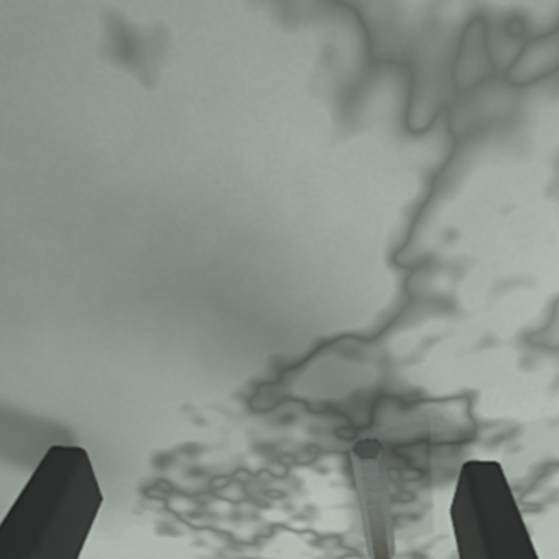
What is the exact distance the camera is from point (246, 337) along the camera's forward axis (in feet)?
0.372

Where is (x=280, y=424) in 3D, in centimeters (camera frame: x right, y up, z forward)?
(0.0, -3.5, 12.6)

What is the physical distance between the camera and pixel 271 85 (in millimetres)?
88

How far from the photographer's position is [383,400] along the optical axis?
120 millimetres

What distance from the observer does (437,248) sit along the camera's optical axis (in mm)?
100

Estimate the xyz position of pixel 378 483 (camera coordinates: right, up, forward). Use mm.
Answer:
(24, -50, 125)

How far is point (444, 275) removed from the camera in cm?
10.3

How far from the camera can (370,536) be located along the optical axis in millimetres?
138

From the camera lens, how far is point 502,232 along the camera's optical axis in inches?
3.84

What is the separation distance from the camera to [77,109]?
0.092 m

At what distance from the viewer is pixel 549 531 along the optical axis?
0.470 ft
